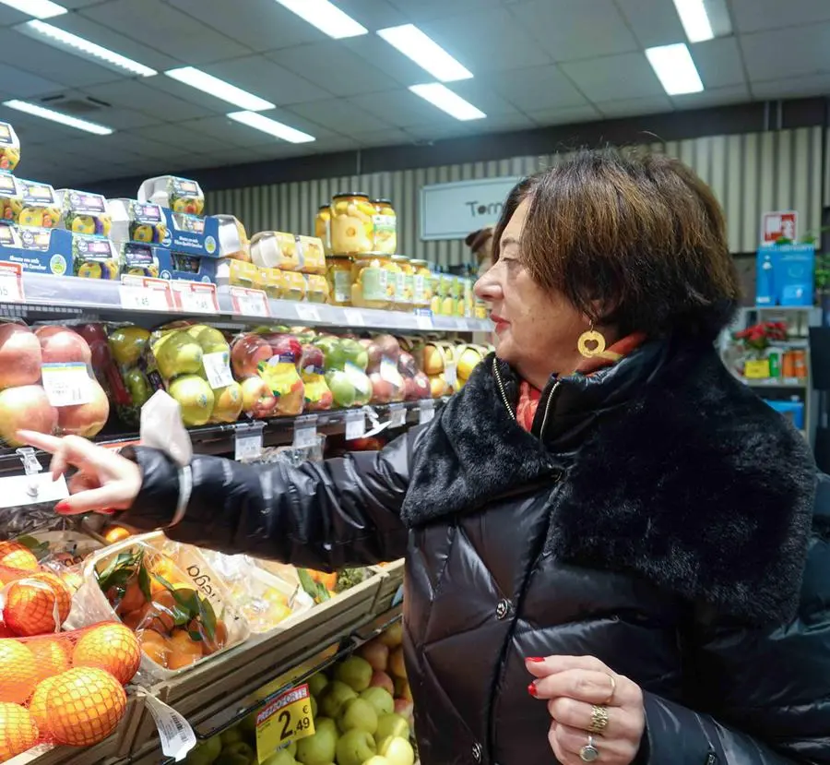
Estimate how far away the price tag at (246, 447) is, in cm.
187.6
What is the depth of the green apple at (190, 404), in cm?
173.7
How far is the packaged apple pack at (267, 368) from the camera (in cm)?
198.9
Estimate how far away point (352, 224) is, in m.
2.711
